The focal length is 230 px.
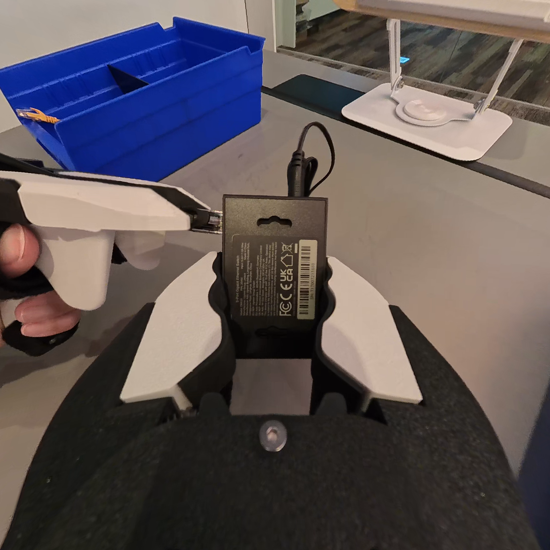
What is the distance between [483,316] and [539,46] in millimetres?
4210

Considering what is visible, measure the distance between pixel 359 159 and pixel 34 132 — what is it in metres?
0.440

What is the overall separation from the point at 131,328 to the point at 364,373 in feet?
0.247

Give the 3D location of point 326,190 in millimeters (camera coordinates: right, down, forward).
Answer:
(67, -109, 297)

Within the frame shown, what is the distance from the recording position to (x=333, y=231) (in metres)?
0.261

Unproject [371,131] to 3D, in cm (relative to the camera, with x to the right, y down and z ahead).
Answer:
(15.5, -23.0, 36.9)

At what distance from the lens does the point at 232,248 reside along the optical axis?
0.113m

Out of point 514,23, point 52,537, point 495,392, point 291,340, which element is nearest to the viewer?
point 52,537

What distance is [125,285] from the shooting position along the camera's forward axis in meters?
0.236

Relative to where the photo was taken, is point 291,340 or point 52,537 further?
point 291,340

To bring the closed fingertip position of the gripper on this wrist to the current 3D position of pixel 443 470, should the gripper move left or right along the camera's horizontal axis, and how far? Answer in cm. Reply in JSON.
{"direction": "right", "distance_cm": 3.3}

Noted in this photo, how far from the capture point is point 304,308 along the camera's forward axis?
4.57 inches

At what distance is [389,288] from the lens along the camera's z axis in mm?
221

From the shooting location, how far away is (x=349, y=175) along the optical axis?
31.2cm

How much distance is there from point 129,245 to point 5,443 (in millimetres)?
175

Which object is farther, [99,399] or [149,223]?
[149,223]

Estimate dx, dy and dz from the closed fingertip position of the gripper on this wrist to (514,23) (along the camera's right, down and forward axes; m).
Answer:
(0.221, -0.222, 0.071)

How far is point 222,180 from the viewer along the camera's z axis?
1.045 ft

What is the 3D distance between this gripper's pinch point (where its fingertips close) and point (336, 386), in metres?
0.088

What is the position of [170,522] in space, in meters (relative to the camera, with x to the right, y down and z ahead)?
(-0.017, 0.041, 0.038)

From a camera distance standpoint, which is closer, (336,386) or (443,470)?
(443,470)

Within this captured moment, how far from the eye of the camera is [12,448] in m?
0.166

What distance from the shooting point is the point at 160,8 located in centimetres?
208.2

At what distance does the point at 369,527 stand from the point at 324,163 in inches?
14.03

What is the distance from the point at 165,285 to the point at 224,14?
3593mm

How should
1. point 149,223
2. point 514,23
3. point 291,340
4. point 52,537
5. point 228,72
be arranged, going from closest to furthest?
1. point 52,537
2. point 149,223
3. point 291,340
4. point 514,23
5. point 228,72

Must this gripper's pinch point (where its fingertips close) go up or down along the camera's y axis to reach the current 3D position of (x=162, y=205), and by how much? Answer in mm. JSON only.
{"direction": "up", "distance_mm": 20}
